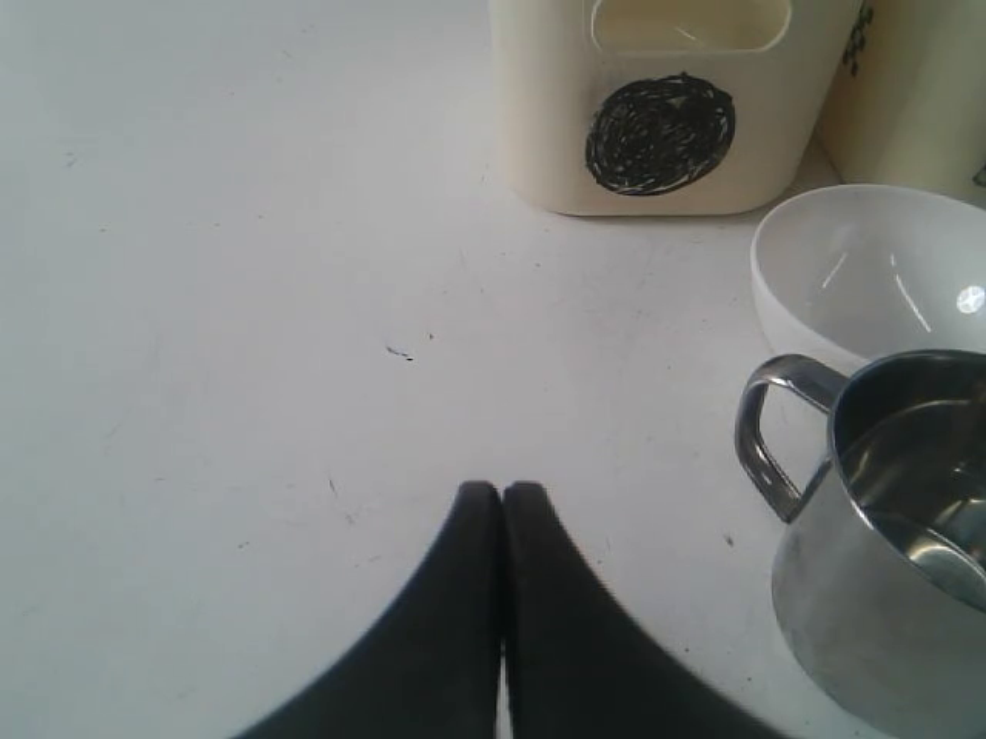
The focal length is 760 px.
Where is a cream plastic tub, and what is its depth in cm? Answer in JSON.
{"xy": [644, 107], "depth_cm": 33.8}
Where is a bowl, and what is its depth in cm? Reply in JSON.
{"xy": [868, 270], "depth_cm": 34.7}
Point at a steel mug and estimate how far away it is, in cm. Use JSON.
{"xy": [878, 588], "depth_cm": 17.5}
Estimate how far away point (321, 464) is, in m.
0.28
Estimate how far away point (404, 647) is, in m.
0.07
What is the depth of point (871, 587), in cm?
17.7
